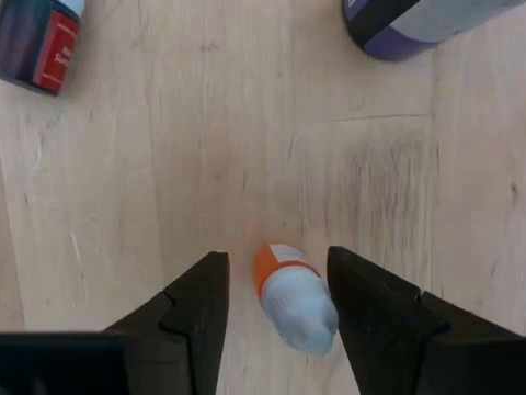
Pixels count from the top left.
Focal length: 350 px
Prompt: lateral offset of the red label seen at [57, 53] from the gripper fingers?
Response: left by 60 millimetres

